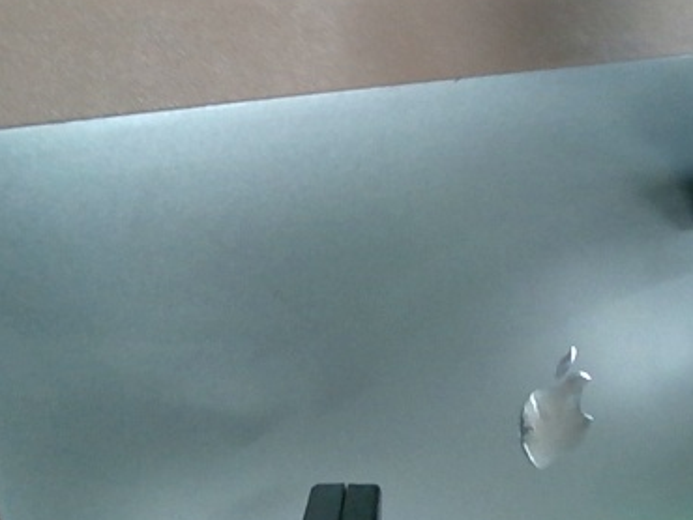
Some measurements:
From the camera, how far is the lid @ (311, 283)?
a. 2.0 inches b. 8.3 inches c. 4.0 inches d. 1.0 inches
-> b. 8.3 inches
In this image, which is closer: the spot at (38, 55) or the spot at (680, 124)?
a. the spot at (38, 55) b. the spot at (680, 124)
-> a. the spot at (38, 55)
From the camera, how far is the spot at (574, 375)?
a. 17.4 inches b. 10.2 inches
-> b. 10.2 inches
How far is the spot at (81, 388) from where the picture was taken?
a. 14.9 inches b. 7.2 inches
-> b. 7.2 inches
